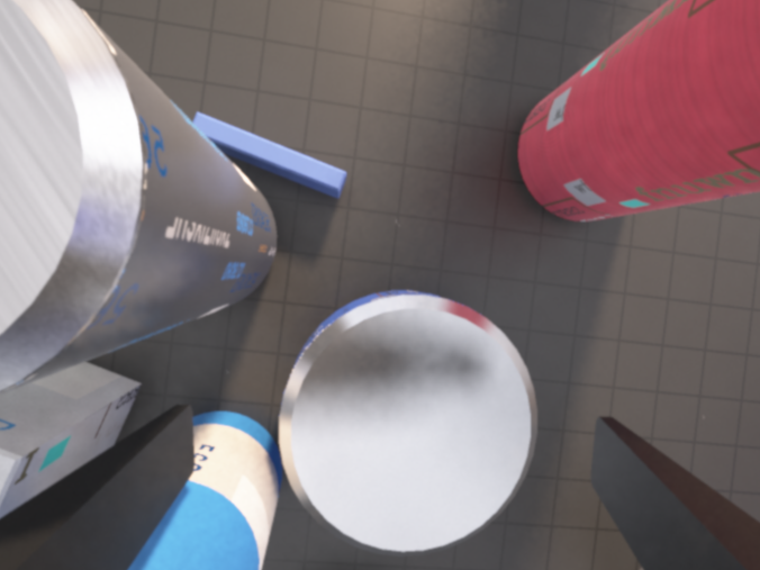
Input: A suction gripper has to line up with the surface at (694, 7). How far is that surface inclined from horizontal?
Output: 90°
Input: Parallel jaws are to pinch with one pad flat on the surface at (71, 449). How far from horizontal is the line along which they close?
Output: 0°
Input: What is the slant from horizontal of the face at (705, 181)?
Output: 90°
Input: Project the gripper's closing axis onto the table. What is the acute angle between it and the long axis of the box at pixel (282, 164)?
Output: 20°
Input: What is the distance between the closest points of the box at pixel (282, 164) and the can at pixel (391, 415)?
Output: 3.8 cm
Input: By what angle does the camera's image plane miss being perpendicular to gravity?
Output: 6°
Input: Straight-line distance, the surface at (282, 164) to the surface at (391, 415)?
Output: 9.0 cm
